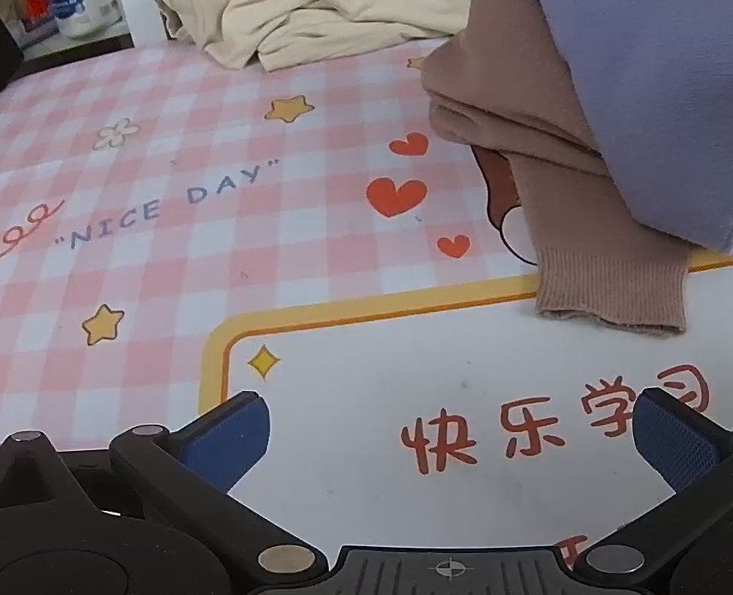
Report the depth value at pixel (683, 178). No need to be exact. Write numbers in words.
Twenty-one centimetres
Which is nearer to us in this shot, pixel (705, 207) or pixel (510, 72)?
Pixel (705, 207)
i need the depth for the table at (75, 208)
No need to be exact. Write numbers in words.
Thirty-four centimetres
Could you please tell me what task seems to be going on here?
The gripper seems to be set up to handle or fold the clothes lying on the covered surface.
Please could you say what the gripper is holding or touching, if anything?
The gripper is open and does not appear to be holding anything.
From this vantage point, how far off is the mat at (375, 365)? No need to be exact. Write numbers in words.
Twenty-four centimetres
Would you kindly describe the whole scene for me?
A black gripper with blue pads reaches over a surface covered with a pink and white checked mat, decorated with hearts, stars, English words and red Chinese characters. Brownish-pink and purple fabric lies at the upper right, with a ribbed cuff showing, and cream fabric is bunched at the top. A few other items are partly visible in the upper left corner.
